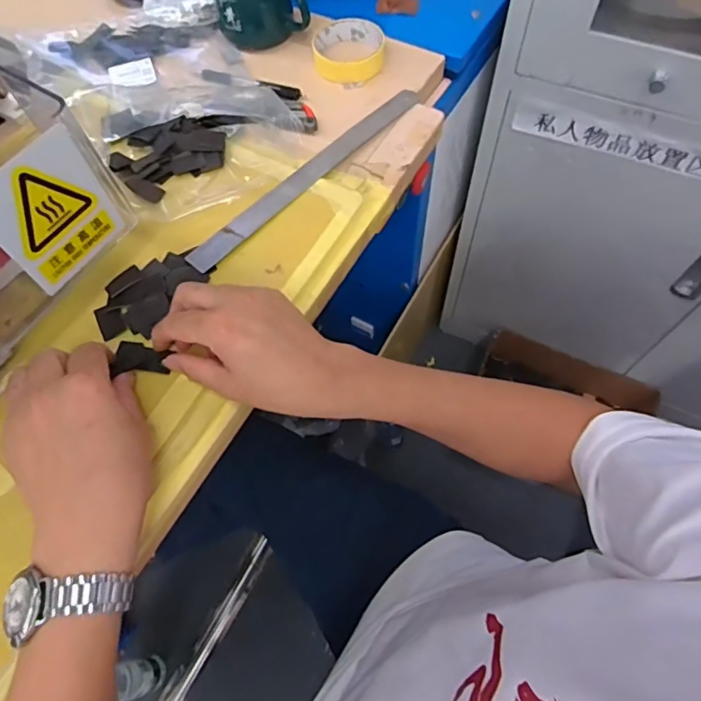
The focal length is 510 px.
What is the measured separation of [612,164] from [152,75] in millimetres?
621

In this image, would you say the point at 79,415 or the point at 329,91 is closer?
the point at 79,415

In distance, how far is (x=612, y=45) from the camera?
59.5cm

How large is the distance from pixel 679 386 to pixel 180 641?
117.5 cm

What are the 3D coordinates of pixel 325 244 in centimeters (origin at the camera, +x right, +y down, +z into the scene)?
(-2.3, -10.0, 48.3)

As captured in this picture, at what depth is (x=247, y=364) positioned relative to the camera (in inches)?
14.42

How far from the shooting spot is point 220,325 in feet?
1.170

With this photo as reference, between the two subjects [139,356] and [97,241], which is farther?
[139,356]

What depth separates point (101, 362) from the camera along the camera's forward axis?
36.4cm

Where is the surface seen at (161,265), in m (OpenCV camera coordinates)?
(-0.175, -0.079, 0.473)

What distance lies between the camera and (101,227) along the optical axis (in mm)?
392

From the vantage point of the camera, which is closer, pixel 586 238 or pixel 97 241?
pixel 97 241

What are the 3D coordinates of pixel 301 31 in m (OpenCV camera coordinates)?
(-0.061, -0.396, 0.635)

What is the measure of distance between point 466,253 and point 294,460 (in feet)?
1.983

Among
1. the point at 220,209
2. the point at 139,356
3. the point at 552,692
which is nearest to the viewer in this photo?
the point at 552,692

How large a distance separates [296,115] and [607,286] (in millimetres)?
678

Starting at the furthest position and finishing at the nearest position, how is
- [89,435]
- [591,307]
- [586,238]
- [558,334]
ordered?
[558,334] → [591,307] → [586,238] → [89,435]

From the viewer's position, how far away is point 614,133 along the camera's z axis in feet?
2.254

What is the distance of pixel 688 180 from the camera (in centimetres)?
69.1

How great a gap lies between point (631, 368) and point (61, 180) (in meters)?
1.128

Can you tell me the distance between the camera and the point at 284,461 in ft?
2.080

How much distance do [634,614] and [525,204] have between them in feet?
2.402

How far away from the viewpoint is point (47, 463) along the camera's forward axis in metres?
0.318
